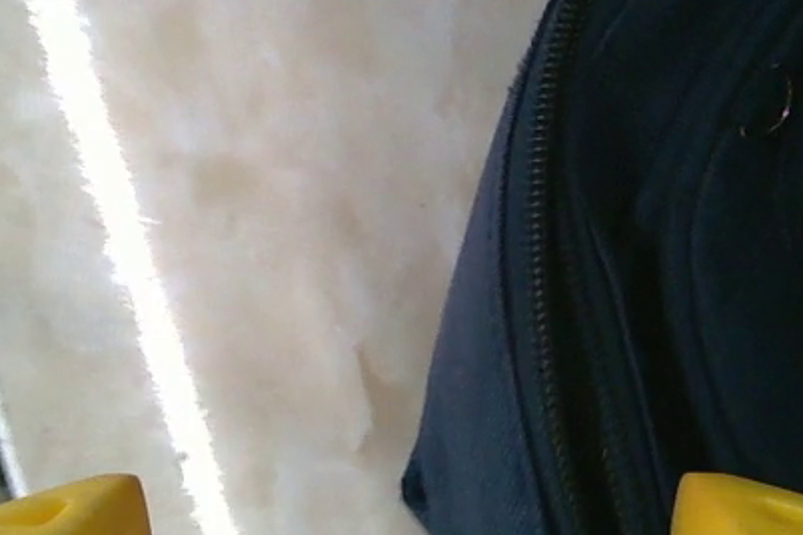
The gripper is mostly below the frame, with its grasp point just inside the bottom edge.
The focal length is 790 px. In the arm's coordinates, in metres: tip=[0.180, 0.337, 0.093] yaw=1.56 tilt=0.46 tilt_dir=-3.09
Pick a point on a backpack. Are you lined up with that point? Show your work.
Backpack: at (756, 248)
Spot straight below the gripper: (421, 376)
Offset right in the picture: about 0.061 m
Offset up in the picture: about 0.031 m
Picture right, in the arm's axes = (cos(yaw), sin(yaw)) = (cos(1.56), sin(1.56)) = (0.011, 1.000)
Picture up, in the arm's axes = (-sin(yaw), cos(yaw)) = (-1.000, 0.011)
Move = offset right * picture right + offset up * picture up = 0.061 * (0.011, 1.000) + 0.031 * (-1.000, 0.011) = (-0.030, 0.061) m
Goal = tip + move = (0.180, 0.337) + (-0.030, 0.061) = (0.150, 0.398) m
Distance to move = sqrt((-0.030)^2 + 0.061^2) = 0.068 m
Lined up (within 0.02 m)? 0.068 >= 0.02, so no
